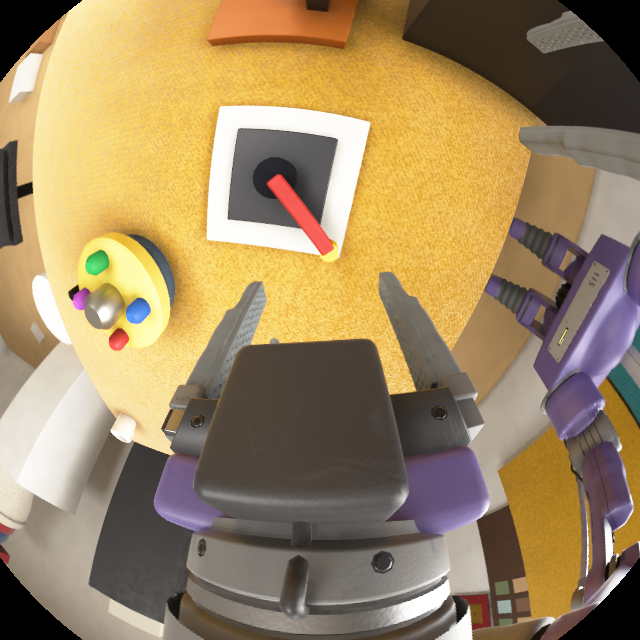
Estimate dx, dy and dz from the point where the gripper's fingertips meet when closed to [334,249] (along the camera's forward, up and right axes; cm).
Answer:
(7.0, 4.8, 1.4)

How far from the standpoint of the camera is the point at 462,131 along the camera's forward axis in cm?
19.0

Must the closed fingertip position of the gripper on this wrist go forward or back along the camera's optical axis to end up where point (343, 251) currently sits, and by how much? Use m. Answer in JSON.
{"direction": "forward", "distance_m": 0.121}

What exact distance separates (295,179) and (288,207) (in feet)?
0.100

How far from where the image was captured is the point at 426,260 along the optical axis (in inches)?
11.44

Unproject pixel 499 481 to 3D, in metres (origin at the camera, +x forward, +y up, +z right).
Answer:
(1.191, -1.254, 1.394)

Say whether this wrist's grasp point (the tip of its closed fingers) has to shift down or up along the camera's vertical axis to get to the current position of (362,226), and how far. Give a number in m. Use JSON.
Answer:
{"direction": "up", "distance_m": 0.088}

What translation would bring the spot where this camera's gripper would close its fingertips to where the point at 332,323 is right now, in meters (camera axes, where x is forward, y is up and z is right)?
(0.181, -0.029, 0.017)

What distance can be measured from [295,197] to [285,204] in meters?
0.012

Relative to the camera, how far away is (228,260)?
0.294 metres

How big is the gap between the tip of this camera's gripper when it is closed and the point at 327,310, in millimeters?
169

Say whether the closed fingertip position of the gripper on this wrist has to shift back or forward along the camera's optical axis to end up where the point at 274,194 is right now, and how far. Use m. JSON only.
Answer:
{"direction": "forward", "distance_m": 0.047}

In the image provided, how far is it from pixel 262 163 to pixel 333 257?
4.79 inches

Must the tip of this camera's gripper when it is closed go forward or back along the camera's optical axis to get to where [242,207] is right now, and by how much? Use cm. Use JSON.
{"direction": "forward", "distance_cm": 7.5}

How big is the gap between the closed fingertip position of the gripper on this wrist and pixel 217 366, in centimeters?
9.6

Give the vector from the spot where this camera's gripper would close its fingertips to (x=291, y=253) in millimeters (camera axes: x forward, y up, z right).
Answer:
(123, 59, -36)

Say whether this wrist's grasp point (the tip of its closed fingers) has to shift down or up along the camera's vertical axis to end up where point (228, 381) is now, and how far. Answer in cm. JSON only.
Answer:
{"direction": "down", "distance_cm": 3.5}

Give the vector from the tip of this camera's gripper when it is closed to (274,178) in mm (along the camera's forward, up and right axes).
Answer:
(28, 108, -43)

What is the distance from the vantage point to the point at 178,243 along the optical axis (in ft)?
0.909

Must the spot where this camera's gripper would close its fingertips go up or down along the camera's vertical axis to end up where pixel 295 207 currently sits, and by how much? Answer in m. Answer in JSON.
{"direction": "up", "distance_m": 0.084}
